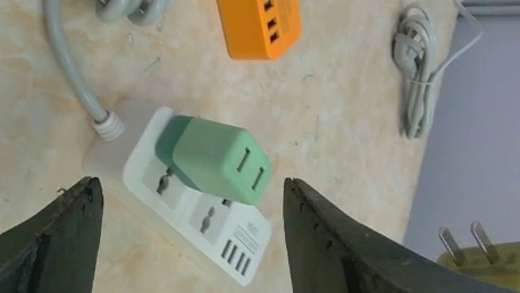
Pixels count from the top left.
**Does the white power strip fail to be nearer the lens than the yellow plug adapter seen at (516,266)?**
Yes

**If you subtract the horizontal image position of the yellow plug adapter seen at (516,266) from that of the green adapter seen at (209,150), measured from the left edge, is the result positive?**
No

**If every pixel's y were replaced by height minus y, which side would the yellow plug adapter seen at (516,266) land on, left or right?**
Right

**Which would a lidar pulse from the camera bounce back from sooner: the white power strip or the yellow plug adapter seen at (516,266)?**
The yellow plug adapter

